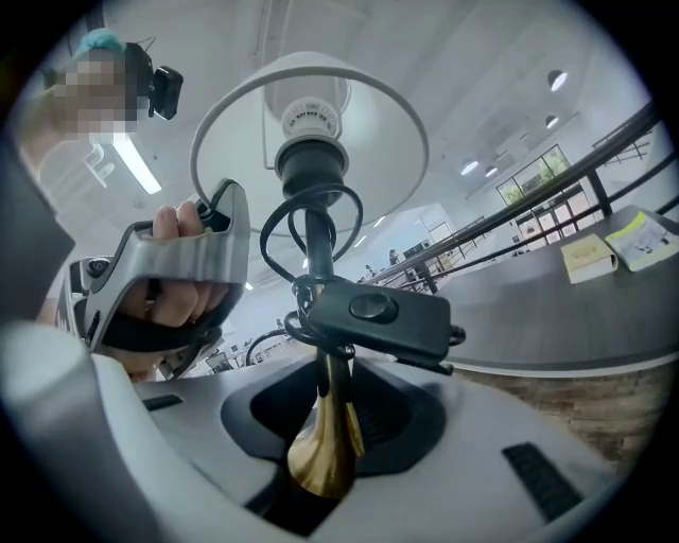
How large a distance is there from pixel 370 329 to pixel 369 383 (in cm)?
3.3

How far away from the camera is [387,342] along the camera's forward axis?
75 mm

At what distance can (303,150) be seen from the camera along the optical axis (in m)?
0.14

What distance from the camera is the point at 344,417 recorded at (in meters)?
0.09

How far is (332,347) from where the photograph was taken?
0.09 meters

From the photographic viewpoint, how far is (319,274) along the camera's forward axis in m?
0.11

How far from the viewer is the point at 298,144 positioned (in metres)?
0.14

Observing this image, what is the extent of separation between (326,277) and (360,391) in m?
0.08

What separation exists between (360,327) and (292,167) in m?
0.15

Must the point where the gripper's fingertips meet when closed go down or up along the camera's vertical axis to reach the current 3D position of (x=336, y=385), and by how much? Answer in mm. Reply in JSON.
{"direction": "down", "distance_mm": 24}

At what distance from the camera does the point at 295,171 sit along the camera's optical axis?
0.431ft

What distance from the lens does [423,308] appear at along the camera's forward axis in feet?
0.27

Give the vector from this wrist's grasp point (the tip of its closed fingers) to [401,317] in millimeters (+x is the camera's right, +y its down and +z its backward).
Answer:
(40, -28, 26)

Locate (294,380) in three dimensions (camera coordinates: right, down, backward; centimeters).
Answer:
(-2.5, 5.9, -7.5)

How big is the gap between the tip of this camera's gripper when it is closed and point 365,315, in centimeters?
4.2

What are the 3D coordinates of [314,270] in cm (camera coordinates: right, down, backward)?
(-1.8, 0.0, -11.1)

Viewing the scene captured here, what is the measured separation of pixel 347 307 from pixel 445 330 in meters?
0.06

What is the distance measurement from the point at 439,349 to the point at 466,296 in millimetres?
818

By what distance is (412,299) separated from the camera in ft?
0.28

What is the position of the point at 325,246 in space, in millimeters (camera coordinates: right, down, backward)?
(-11, -18, -117)
